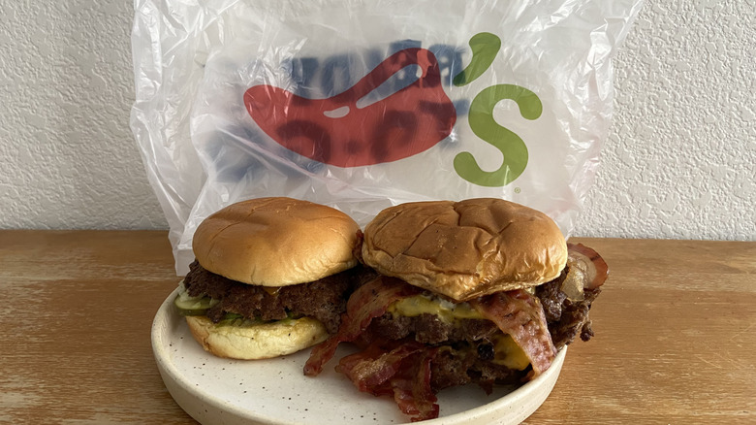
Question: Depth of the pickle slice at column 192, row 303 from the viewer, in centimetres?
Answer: Roughly 48.1 centimetres.

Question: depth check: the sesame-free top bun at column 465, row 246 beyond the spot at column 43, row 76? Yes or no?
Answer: No.

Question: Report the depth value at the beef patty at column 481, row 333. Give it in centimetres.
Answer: Roughly 42.5 centimetres.

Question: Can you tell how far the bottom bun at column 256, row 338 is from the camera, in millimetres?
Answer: Roughly 460 millimetres.

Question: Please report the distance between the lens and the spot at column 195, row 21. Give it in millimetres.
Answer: Roughly 543 millimetres.

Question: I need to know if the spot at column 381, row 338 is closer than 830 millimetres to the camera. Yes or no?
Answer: Yes.

